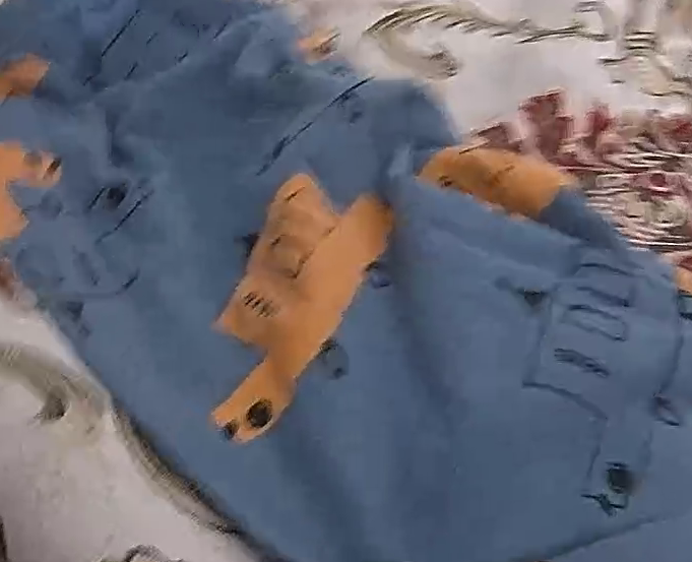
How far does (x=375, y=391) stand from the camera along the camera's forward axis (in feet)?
0.68

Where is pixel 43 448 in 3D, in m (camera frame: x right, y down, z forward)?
(-0.066, 0.035, 0.153)

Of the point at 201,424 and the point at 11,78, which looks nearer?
the point at 201,424

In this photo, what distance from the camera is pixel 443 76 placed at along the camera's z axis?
1.245ft

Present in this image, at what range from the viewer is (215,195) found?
26.2 cm

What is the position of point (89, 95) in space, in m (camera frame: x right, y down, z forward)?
(-0.099, -0.075, 0.280)

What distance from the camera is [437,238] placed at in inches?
9.26

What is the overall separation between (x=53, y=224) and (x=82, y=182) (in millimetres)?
22

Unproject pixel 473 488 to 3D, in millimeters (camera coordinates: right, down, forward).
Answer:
(33, 52, 188)

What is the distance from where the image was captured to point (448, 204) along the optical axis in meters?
0.24

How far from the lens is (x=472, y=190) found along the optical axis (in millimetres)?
252

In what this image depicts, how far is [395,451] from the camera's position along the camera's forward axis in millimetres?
196

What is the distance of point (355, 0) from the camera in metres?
0.41

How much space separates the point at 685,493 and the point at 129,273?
6.82 inches

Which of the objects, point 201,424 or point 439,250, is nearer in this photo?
point 201,424

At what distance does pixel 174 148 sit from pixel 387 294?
0.10 metres

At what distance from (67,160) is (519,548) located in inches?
7.60

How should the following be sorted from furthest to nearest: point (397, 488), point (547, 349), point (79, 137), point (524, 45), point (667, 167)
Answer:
1. point (524, 45)
2. point (667, 167)
3. point (79, 137)
4. point (547, 349)
5. point (397, 488)

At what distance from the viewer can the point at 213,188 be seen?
0.863 ft

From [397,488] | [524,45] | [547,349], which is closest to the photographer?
[397,488]

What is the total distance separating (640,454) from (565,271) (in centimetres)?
6.3

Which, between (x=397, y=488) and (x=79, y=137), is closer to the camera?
(x=397, y=488)

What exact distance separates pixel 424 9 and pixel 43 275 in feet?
0.97
